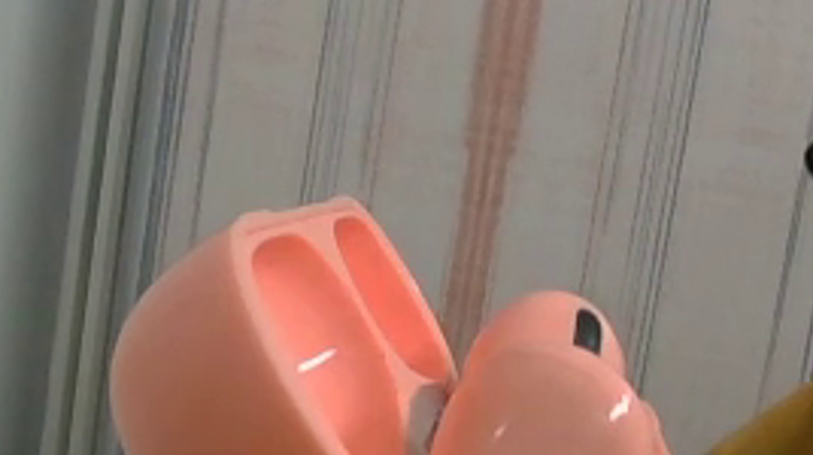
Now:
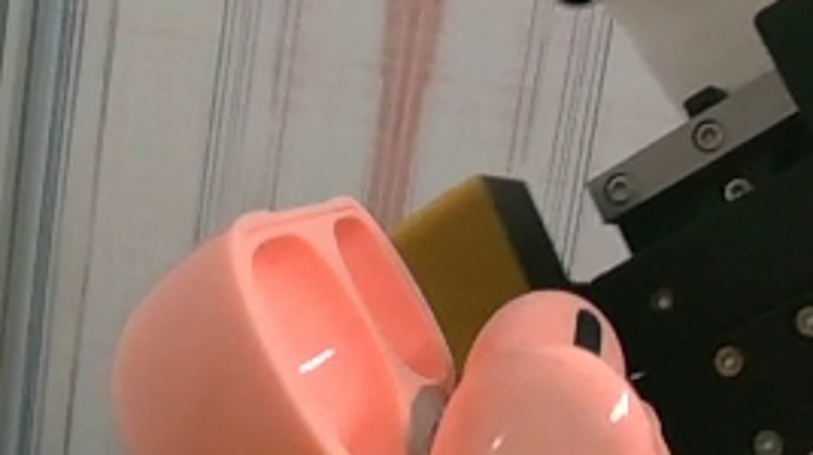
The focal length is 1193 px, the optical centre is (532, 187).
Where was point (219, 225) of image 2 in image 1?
hidden
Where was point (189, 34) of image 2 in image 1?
[283, 108]
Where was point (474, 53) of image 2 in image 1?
[557, 128]
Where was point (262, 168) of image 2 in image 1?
hidden
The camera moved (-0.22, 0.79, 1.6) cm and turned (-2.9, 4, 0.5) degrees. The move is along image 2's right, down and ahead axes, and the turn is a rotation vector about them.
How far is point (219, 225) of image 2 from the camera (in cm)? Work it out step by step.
In image 1: hidden, so can't triangulate
Depth ≈ 76.9 cm
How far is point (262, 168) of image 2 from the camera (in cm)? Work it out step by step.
In image 1: hidden, so can't triangulate
Depth ≈ 76.0 cm
